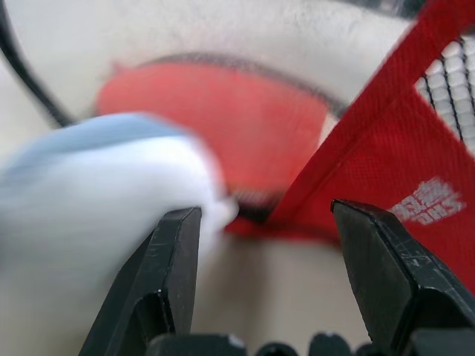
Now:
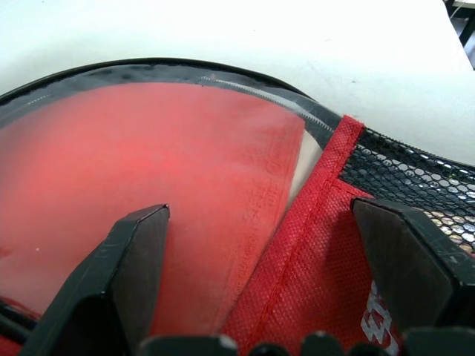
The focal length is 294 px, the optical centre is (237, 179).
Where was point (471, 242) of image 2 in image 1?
out of view
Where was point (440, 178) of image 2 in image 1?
out of view
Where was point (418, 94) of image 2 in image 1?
out of view
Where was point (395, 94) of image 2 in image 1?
out of view
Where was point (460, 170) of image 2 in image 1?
out of view
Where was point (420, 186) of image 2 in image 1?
out of view
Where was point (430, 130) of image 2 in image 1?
out of view
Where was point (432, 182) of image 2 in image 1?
out of view
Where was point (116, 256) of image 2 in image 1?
on the gripper
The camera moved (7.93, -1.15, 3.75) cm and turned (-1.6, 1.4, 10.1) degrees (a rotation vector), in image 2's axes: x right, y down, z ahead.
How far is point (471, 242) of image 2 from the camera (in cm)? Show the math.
Same point in image 1: out of view, so can't triangulate
Depth by eye ~ 9.8 cm
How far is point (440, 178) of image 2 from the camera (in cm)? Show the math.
Same point in image 1: out of view, so can't triangulate
Depth by eye ~ 11.5 cm
